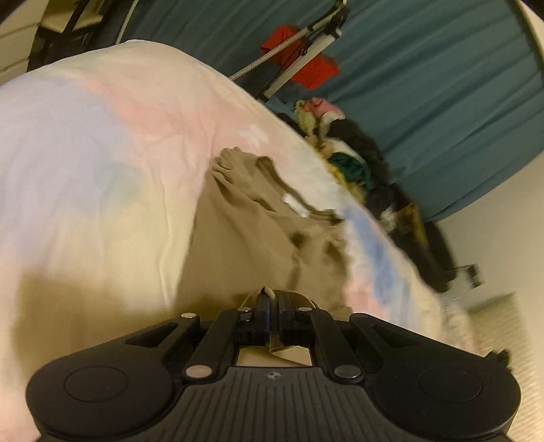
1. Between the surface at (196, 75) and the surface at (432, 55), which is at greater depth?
surface at (432, 55)
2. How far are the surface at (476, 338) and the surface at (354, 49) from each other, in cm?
193.4
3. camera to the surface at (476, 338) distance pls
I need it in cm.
114.9
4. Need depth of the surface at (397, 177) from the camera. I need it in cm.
171.5
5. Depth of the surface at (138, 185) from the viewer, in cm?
22.8
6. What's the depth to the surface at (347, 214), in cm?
57.8
